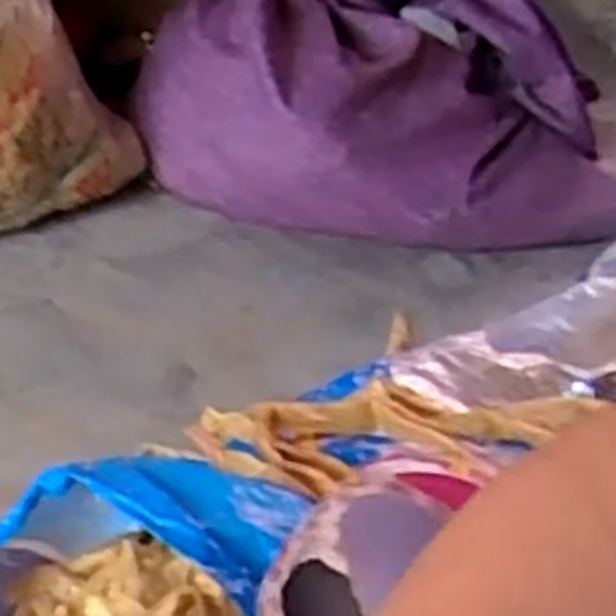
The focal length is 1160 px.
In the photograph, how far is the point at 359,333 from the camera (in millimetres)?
1248

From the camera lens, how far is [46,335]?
1.189 meters

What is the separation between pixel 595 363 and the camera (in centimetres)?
107.1

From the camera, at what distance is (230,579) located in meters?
0.631

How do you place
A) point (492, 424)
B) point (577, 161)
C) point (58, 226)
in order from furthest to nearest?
point (577, 161) > point (58, 226) > point (492, 424)

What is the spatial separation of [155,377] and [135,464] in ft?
1.552

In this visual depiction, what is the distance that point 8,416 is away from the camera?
107.1 centimetres

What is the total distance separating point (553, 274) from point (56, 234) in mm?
569

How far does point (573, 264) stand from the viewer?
1362mm

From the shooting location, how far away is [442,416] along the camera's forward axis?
0.970 meters

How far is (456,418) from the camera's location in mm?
972

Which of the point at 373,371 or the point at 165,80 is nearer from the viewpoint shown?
the point at 373,371

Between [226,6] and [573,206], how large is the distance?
46.8 centimetres

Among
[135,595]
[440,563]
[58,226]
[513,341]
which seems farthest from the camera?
[58,226]

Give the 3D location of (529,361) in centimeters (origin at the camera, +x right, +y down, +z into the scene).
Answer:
(19.9, 4.9, 106.7)

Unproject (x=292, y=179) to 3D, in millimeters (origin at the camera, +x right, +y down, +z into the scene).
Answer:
(-19, -144, 1316)

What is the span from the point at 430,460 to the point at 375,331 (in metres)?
0.412

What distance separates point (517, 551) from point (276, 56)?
1.026 m

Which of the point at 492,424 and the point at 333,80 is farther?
the point at 333,80

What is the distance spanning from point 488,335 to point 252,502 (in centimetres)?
52.2

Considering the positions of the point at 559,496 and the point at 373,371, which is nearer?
the point at 559,496

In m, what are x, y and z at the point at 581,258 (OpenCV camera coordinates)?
(0.313, -0.056, 1.372)

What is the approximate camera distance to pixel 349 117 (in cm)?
132.1
